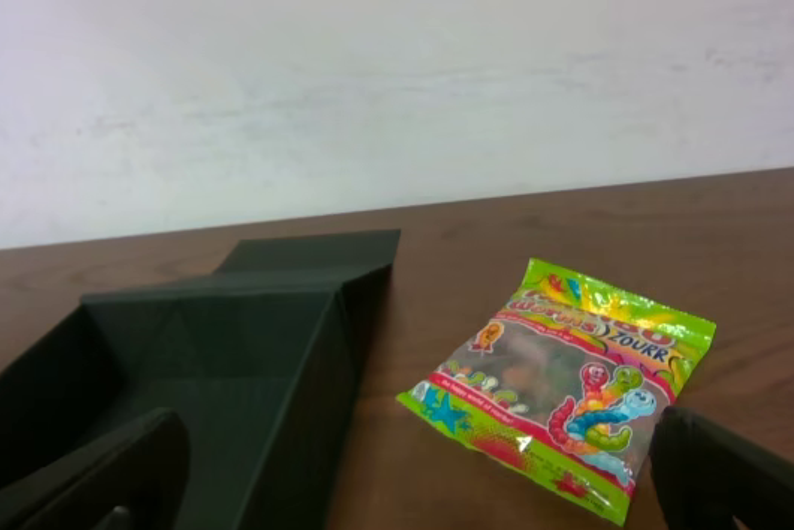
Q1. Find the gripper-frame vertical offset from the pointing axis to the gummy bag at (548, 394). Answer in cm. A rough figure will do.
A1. down: 12 centimeters

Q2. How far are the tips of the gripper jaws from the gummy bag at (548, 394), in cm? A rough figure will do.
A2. roughly 21 centimeters

